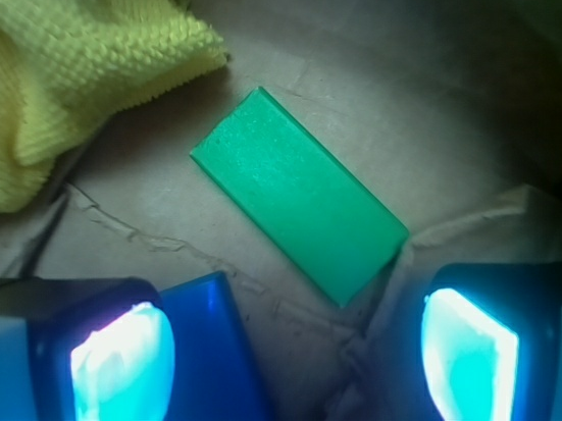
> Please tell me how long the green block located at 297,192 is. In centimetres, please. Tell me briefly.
It's 5.8cm long.
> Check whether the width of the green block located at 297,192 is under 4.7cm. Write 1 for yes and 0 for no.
1
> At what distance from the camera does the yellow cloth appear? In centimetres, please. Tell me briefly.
Around 5.7cm.
